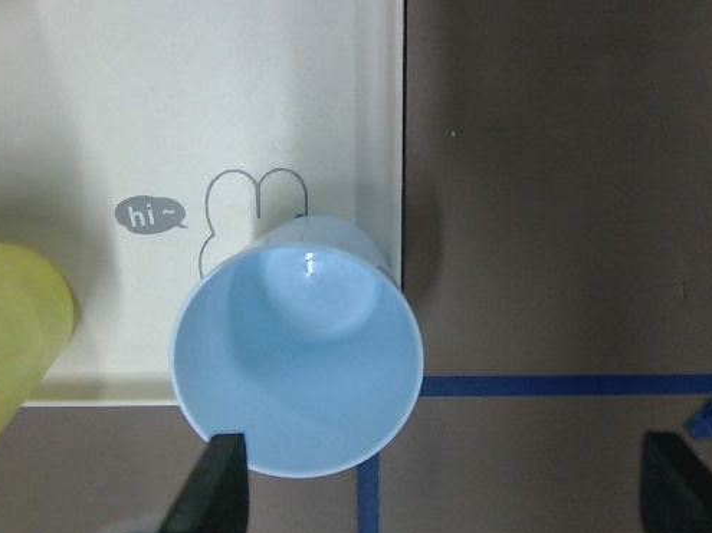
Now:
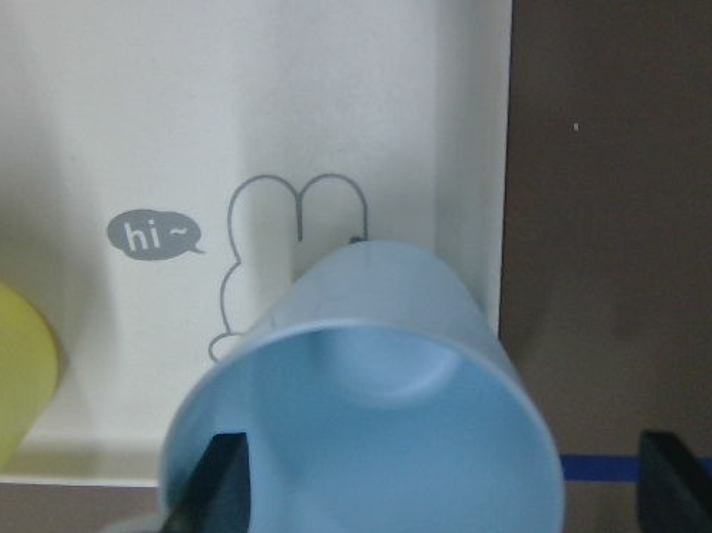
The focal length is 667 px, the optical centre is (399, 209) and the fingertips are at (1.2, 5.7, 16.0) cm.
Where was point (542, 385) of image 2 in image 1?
[436, 325]
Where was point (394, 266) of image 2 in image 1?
[325, 231]
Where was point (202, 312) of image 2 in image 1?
[185, 272]
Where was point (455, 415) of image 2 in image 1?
[369, 338]
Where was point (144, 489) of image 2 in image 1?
[138, 411]
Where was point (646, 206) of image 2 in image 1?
[506, 189]
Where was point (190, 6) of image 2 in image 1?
[180, 50]
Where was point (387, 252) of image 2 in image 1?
[320, 222]
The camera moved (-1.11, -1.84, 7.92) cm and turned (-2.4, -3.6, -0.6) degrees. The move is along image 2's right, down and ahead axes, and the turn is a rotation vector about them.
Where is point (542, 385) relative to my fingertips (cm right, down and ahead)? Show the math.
Match in image 1: (436, 325)
Lens distortion: small
Corrected for the turn = (436, 325) rotated by (2.4, 3.6, 0.6) degrees = (477, 298)
Shift in y = 298 - 385 = -87 px
Pixels from centre = 298 - 209 = 89 px
Depth = (focal length · move down - pixels from centre · move ahead) / shift = (667 · (-1.84) - 89 · 7.92) / (-87) = (-1227.28 - 704.88) / (-87) = -1932.16 / (-87) = 22.2 cm
Right of the camera = (x - centre x) · depth / focal length = (542 - 399) · 22.2 / 667 = 4.8 cm
Down from the camera = (y - centre y) · depth / focal length = (385 - 209) · 22.2 / 667 = 5.9 cm
From the fingertips = (right, down, depth) - fingertips = (4.8, 5.9, 22.2) - (1.2, 5.7, 16.0) = (3.6, 0.2, 6.2) cm
Would the fingertips close on that exact spot? no
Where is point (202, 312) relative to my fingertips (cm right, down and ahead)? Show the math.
Match in image 1: (185, 272)
Lens distortion: small
Corrected for the turn = (185, 272) rotated by (2.4, 3.6, 0.6) degrees = (230, 241)
Shift in y = 241 - 312 = -71 px
Pixels from centre = 241 - 209 = 32 px
Depth = (focal length · move down - pixels from centre · move ahead) / shift = (667 · (-1.84) - 32 · 7.92) / (-71) = (-1227.28 - 253.44) / (-71) = -1480.72 / (-71) = 20.9 cm
Right of the camera = (x - centre x) · depth / focal length = (202 - 399) · 20.9 / 667 = -6.2 cm
Down from the camera = (y - centre y) · depth / focal length = (312 - 209) · 20.9 / 667 = 3.2 cm
From the fingertips = (right, down, depth) - fingertips = (-6.2, 3.2, 20.9) - (1.2, 5.7, 16.0) = (-7.4, -2.5, 4.9) cm
Would the fingertips close on that exact spot? no
